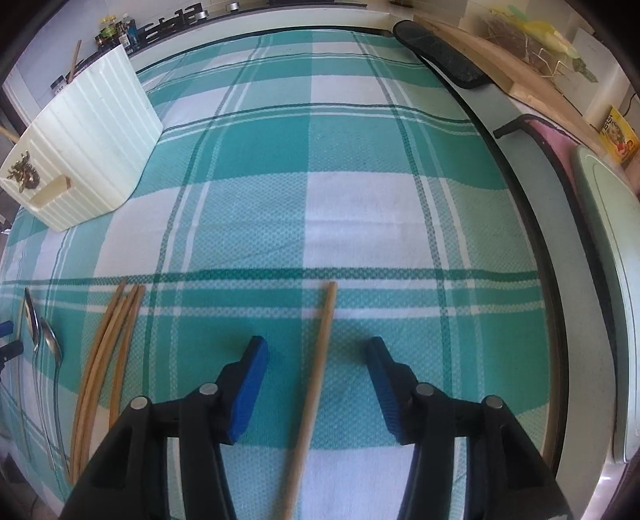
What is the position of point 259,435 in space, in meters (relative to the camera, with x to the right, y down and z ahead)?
(-0.030, 0.083, 0.107)

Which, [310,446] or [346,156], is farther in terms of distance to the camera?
[346,156]

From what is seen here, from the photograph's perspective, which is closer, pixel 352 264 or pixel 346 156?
pixel 352 264

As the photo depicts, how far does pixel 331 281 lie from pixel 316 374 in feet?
0.166

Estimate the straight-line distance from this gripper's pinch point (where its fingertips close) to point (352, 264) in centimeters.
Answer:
4.8

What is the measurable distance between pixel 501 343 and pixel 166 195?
0.263 meters

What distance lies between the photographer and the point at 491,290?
128 mm

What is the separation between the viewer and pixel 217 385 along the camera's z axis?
0.077 m

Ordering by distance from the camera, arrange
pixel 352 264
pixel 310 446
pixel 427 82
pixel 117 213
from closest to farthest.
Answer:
pixel 310 446, pixel 352 264, pixel 117 213, pixel 427 82

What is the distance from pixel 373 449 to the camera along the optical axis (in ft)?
0.336

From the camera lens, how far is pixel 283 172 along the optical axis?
6.41 inches

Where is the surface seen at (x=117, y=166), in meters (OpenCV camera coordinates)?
(-0.164, -0.092, 0.138)

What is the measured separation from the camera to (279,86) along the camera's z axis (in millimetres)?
212

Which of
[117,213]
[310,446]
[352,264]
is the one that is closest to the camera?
[310,446]

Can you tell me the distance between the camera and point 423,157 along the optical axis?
16.6cm

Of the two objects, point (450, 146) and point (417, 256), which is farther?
point (450, 146)

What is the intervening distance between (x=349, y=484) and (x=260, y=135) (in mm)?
253

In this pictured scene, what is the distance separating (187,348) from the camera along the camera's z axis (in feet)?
0.406

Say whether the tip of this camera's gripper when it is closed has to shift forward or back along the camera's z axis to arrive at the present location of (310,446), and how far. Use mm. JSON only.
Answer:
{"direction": "back", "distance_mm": 25}

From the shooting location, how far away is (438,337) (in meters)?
0.121

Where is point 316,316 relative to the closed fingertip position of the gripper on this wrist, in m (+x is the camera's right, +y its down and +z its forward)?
(-0.001, -0.016, -0.001)

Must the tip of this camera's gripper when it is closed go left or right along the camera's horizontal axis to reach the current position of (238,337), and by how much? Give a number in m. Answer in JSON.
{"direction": "left", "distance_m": 0.043}

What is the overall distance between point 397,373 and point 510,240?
0.142 meters

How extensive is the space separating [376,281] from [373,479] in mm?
112

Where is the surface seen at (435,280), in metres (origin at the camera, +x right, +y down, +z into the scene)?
(0.070, 0.002, 0.132)

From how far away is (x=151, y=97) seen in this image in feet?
0.797

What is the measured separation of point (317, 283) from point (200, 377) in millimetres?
85
